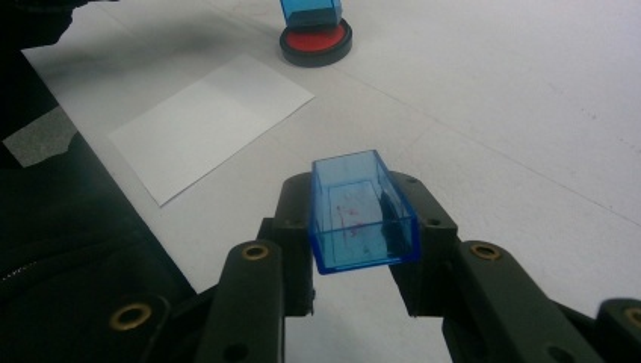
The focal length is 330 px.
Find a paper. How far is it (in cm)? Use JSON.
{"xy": [194, 130], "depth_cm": 26.9}
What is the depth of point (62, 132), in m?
1.195
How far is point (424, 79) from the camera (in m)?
0.274
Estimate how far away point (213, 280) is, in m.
0.193
